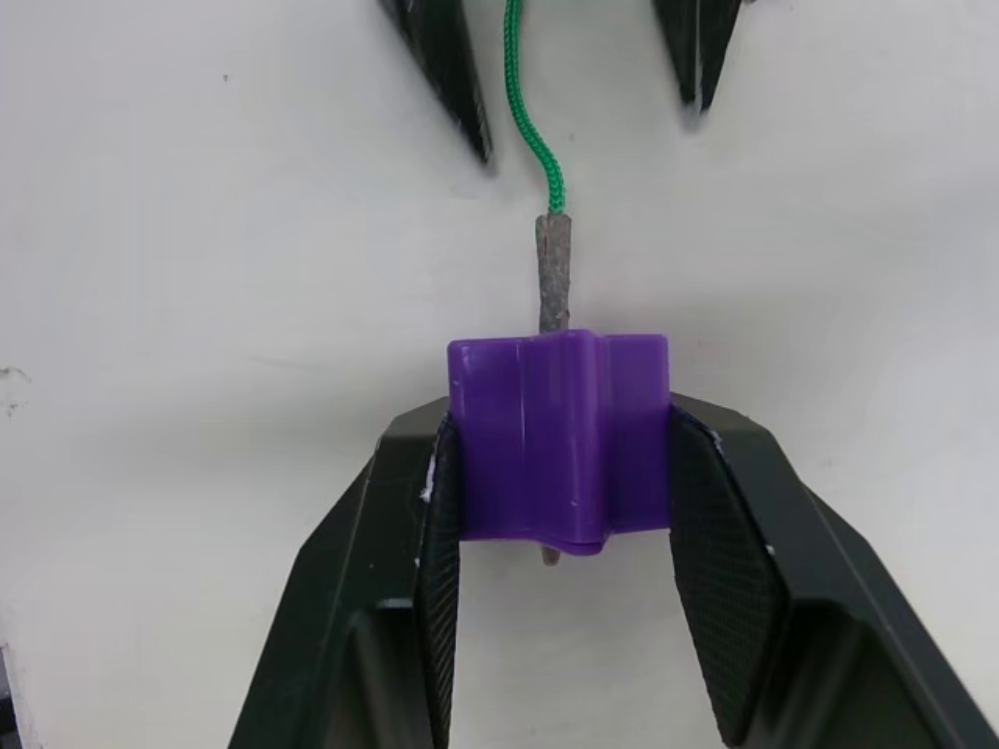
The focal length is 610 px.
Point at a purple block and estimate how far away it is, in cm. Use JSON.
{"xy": [559, 436], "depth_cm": 8.2}
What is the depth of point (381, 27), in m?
0.107
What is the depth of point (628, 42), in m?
0.107
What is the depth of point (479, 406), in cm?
8.6
